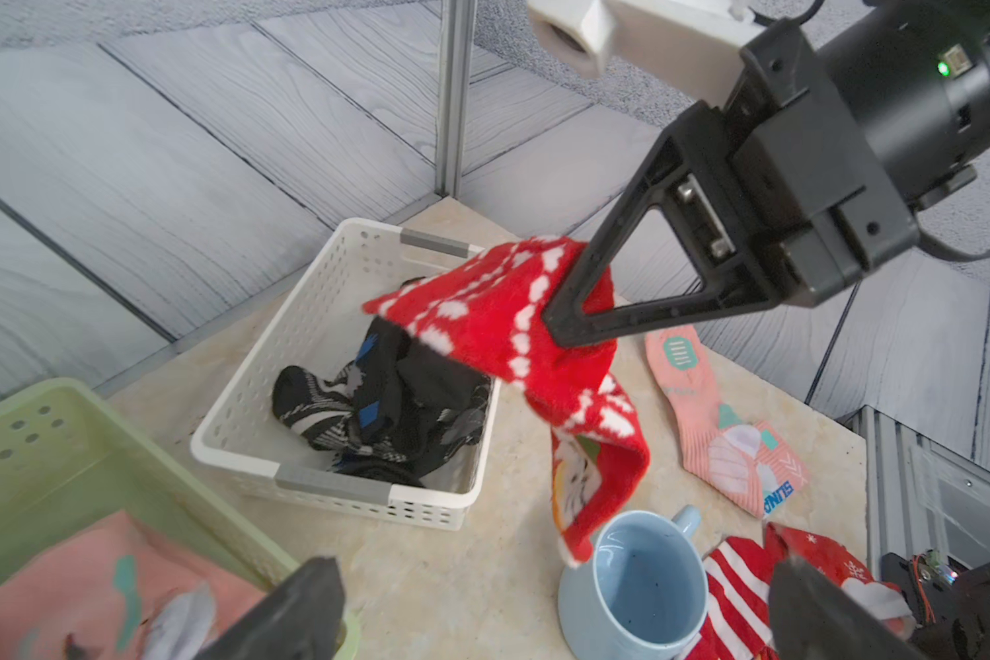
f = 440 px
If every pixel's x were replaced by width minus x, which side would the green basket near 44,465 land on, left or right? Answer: right
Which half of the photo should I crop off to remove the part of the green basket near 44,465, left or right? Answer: left
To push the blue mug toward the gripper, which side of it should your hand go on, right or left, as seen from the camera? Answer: right
